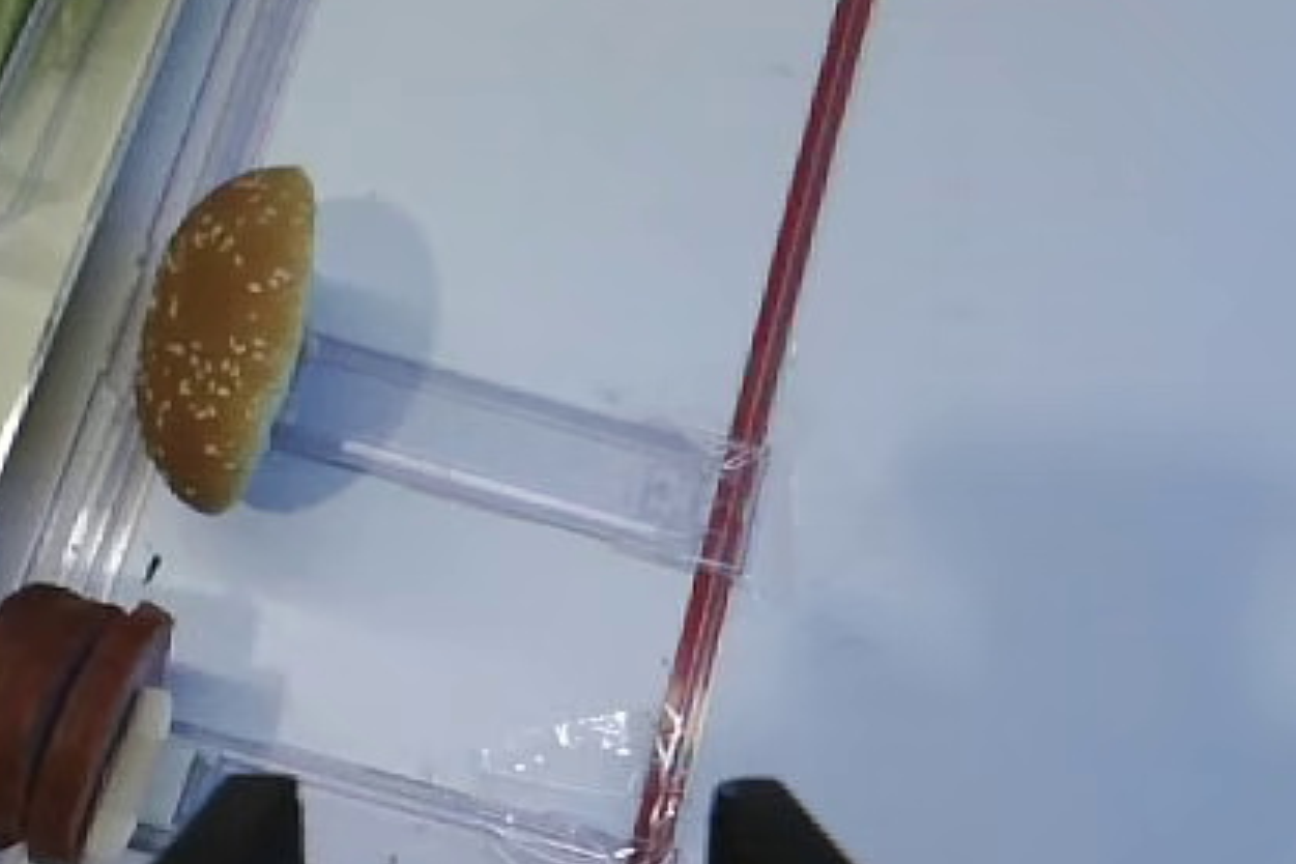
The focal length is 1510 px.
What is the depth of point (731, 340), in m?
0.44
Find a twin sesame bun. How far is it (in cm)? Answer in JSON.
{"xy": [228, 309], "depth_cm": 34.3}
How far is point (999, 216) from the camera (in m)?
0.46
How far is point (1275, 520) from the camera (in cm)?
44.2
